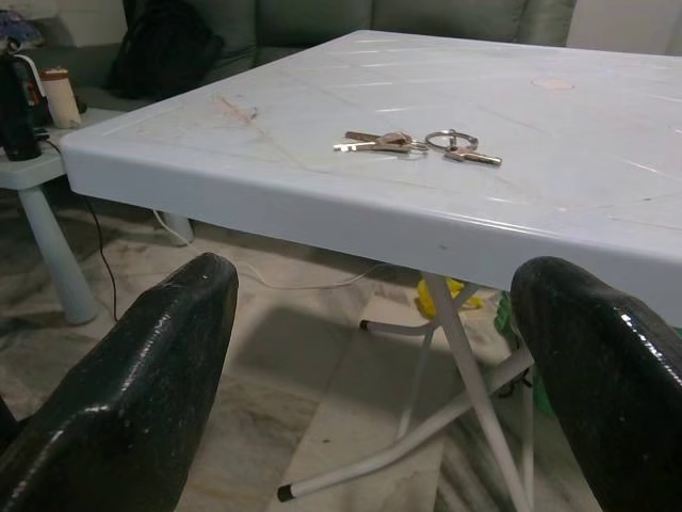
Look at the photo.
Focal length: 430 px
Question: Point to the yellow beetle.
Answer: not in the image

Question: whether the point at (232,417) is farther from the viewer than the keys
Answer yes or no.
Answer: yes

